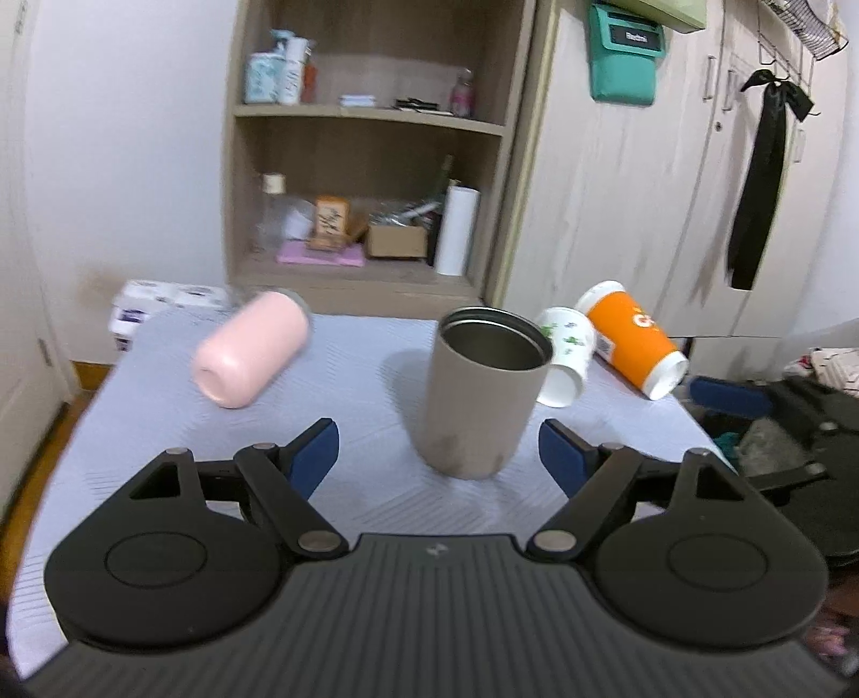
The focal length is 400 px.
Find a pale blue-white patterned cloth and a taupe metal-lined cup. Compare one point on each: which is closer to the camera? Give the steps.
Pale blue-white patterned cloth: pixel (359, 374), depth ~ 35.0 cm
Taupe metal-lined cup: pixel (490, 379), depth ~ 21.8 cm
Depths: 21.8 < 35.0
Closer: taupe metal-lined cup
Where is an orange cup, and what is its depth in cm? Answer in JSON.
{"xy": [631, 340], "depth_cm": 39.0}
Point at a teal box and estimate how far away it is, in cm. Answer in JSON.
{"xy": [627, 44], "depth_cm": 44.9}
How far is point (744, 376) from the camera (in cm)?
104.3
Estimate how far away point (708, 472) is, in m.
0.077
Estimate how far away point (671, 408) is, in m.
0.372
